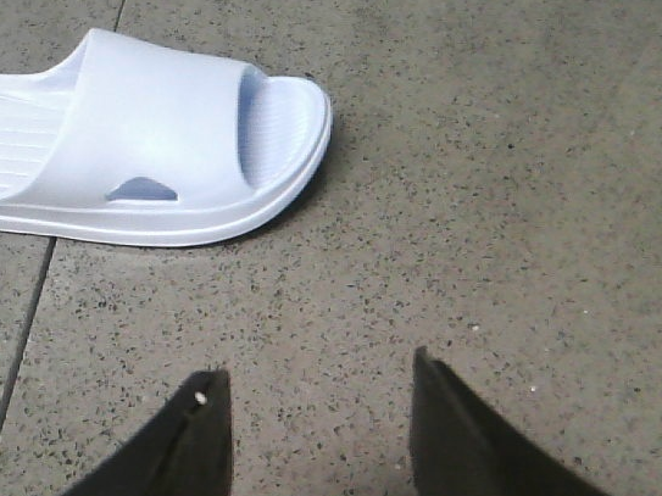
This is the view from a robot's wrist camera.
In this photo, of the surface at (x=530, y=447) and the surface at (x=580, y=357), the one closer to the camera is the surface at (x=530, y=447).
Of the surface at (x=561, y=27) and the surface at (x=580, y=273), the one in front from the camera's view is the surface at (x=580, y=273).
The distance between the camera and the surface at (x=485, y=444) comes out to 0.083 m.
